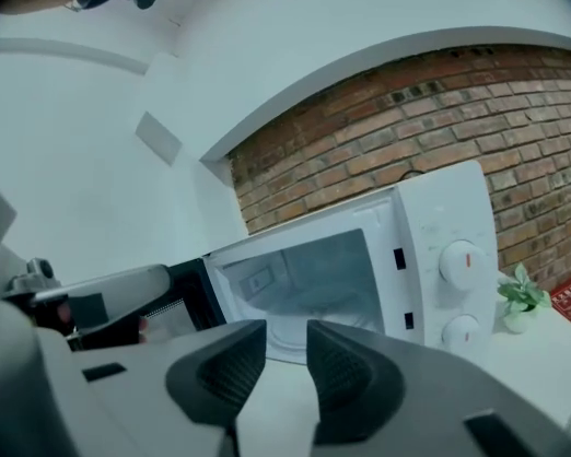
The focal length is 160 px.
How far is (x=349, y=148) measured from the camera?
1.629ft

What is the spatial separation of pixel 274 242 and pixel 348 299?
25.7 centimetres

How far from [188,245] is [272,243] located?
551mm

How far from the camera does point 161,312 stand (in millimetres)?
215

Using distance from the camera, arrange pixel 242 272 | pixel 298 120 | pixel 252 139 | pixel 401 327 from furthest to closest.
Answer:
pixel 252 139 > pixel 298 120 > pixel 242 272 > pixel 401 327

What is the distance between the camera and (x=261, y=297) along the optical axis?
430mm

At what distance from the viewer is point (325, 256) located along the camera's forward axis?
477 millimetres

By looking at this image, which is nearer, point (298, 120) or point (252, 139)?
point (298, 120)

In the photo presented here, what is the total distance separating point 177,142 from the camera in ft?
1.940

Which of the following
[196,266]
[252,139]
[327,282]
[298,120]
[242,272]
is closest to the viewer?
[196,266]

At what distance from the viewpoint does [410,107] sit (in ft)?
1.252

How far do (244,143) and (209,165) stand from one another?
7.24 inches

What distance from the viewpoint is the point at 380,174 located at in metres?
0.460

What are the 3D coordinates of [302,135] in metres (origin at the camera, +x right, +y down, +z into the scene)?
(0.062, -0.345, 0.568)

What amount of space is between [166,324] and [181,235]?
1.585 feet

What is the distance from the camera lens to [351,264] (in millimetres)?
440

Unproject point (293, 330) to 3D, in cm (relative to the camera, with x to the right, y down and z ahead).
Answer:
(1.7, 20.7, 29.9)

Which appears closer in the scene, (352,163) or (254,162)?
(352,163)

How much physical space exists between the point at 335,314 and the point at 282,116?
2.283 ft

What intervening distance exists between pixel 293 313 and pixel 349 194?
15.53 inches

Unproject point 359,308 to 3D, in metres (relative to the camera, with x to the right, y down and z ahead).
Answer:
(0.154, 0.165, 0.302)

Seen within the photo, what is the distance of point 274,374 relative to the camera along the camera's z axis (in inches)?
9.41

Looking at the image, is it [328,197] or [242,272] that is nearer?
[242,272]
